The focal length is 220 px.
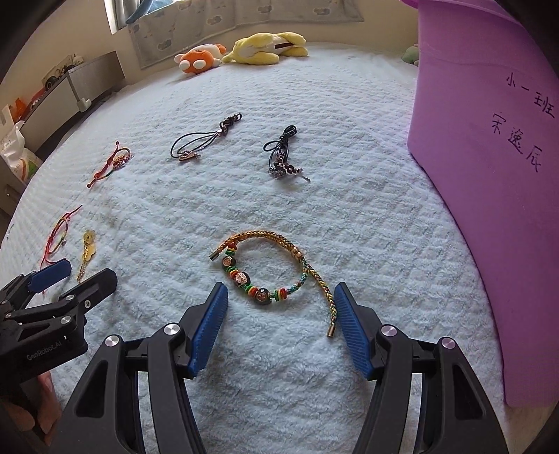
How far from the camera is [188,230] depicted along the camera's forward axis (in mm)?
151

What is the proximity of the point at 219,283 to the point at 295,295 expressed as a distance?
0.143 ft

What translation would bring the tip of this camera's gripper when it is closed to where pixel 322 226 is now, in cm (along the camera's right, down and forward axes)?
(2.8, -4.5, 1.8)

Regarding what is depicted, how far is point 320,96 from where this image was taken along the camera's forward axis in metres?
0.279

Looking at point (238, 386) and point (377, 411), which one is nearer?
point (377, 411)

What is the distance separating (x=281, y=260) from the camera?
0.441 feet

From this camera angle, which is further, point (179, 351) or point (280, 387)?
point (280, 387)

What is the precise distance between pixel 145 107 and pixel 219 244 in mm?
474

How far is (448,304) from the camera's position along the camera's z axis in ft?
0.349

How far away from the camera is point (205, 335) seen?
0.081 metres

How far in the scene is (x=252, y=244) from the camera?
0.465 feet

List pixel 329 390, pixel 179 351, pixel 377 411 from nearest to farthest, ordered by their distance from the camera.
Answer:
1. pixel 377 411
2. pixel 179 351
3. pixel 329 390

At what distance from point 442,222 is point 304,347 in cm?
14.5

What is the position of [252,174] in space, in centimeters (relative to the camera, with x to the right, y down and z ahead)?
(-2.5, -5.7, 18.1)

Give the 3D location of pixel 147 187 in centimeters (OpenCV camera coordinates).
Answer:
(-13.7, -5.2, 18.5)

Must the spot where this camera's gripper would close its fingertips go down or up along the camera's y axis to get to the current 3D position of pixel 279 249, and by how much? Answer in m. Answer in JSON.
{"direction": "up", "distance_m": 0.030}

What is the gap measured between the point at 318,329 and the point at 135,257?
141 millimetres

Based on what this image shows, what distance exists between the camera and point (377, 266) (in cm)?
12.8

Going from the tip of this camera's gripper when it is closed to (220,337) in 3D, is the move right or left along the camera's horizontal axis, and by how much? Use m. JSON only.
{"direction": "left", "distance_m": 0.035}

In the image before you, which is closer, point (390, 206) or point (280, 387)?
point (280, 387)

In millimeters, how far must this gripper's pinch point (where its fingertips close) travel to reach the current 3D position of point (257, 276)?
20

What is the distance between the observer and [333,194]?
0.163 m

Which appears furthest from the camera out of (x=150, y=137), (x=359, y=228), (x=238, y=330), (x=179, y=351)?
(x=150, y=137)

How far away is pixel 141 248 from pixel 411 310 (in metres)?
0.196

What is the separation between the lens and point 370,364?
63 mm

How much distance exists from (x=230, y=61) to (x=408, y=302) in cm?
76.9

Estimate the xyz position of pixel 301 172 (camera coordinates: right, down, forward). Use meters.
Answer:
(0.018, -0.057, 0.179)
